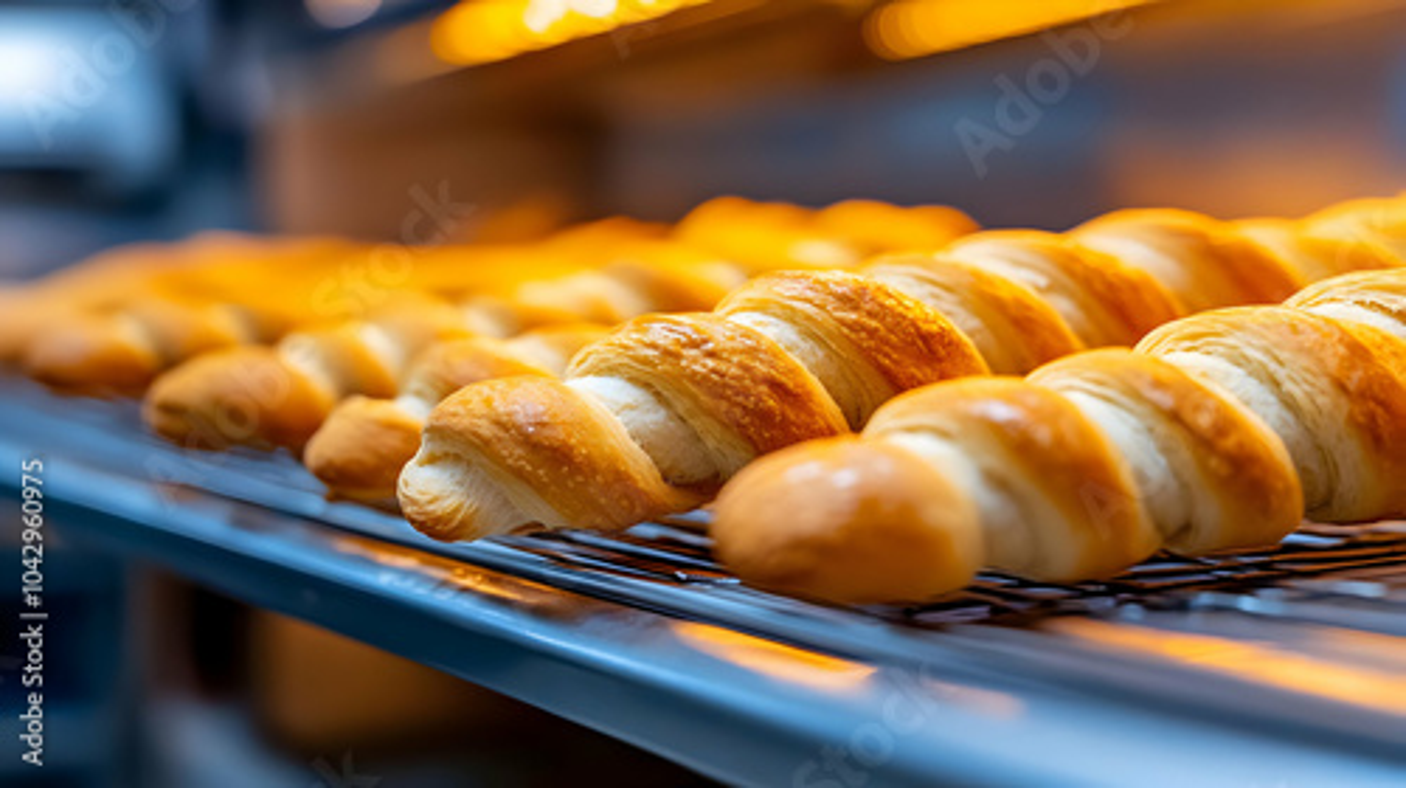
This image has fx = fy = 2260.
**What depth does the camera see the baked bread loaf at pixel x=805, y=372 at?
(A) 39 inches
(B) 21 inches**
B

